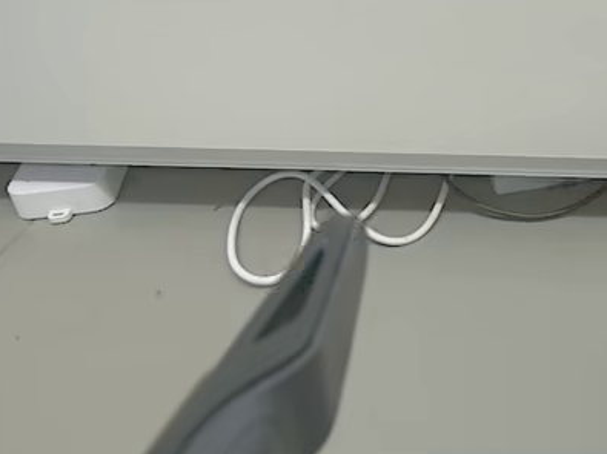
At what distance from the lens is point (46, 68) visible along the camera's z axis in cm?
70.9

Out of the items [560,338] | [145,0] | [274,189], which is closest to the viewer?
[560,338]

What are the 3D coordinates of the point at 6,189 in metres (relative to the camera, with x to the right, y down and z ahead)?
(-0.292, -0.039, 0.872)

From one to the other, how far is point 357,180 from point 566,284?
0.24m

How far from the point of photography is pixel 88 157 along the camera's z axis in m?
0.76

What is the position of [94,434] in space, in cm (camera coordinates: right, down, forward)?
(-14.3, 14.8, 59.9)

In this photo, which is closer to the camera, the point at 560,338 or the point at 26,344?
the point at 560,338

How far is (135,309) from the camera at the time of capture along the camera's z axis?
692mm

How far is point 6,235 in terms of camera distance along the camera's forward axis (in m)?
0.81

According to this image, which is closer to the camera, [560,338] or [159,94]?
[560,338]

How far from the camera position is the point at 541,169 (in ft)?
2.02

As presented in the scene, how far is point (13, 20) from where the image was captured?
2.252 ft

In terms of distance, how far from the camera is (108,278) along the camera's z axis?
2.390 feet

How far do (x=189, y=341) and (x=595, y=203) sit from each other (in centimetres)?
37.3

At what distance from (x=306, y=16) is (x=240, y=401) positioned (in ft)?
1.80

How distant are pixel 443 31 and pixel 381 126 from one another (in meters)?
0.11

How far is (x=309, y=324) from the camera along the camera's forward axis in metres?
0.08

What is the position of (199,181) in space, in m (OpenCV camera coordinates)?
(-0.101, -0.046, 0.819)

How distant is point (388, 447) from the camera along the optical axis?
526 millimetres

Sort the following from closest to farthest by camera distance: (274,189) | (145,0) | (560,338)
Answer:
(560,338) → (145,0) → (274,189)

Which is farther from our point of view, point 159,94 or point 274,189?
point 274,189

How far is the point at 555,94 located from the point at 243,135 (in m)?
0.28
